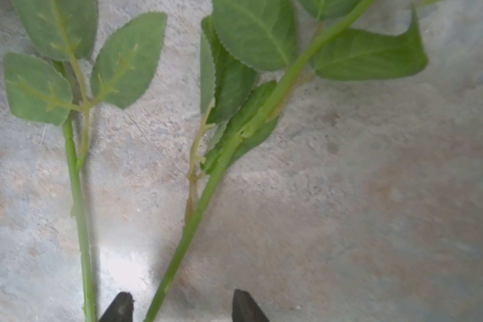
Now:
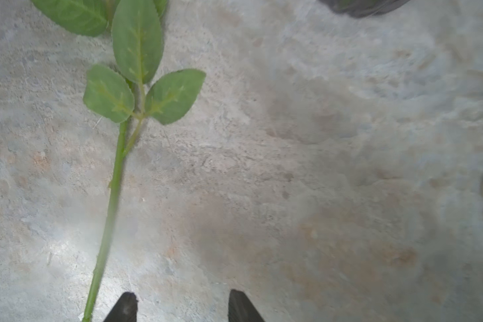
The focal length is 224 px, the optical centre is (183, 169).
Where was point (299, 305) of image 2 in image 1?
[396, 308]
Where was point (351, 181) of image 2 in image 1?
[442, 89]
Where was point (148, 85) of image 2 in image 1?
[89, 59]
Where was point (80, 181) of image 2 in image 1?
[44, 218]
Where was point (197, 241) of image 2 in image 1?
[215, 253]
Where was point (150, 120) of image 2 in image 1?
[106, 108]
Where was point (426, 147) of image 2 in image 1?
out of view
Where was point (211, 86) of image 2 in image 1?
[176, 26]
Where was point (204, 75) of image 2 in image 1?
[164, 16]
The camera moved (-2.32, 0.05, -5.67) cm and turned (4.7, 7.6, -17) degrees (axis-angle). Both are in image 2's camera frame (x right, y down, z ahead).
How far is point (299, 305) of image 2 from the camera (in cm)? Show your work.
Match in image 1: (396, 308)
Lens distortion: small, but non-square pixels can throw off triangulation
Depth by eye: about 16.8 cm
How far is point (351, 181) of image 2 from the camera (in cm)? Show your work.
Match in image 1: (442, 89)
Lens distortion: small, but non-square pixels can throw off triangulation
Depth by eye: about 17.9 cm
